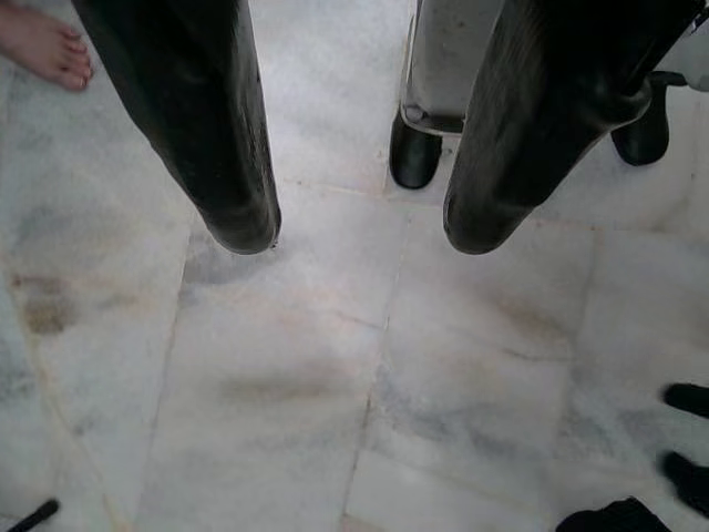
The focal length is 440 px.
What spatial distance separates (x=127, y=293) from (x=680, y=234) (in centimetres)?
80.3

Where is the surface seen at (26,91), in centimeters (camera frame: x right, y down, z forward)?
(-49.5, -27.4, 66.6)

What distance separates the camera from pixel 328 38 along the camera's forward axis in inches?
24.39

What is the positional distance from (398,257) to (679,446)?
477 millimetres

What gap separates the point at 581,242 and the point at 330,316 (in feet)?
1.209

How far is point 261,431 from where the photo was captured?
0.674 m

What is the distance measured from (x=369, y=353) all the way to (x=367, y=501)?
0.746 feet

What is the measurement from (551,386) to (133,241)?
65.3 cm

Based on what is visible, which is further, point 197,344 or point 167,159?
point 197,344

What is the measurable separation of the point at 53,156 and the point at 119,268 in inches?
7.74

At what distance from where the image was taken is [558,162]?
6.6 centimetres

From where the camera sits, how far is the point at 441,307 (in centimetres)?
63.9

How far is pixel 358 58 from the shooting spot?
0.619 metres

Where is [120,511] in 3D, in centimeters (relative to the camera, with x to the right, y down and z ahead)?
(-37.4, 38.2, 70.5)

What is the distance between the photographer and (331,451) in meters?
0.666

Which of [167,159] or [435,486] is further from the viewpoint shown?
[435,486]

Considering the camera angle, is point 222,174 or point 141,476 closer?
point 222,174

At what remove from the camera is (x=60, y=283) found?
2.252ft

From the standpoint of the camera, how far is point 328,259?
0.648 meters

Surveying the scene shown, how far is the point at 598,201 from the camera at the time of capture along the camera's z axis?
609mm

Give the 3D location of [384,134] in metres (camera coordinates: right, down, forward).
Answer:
(0.044, -0.197, 0.631)
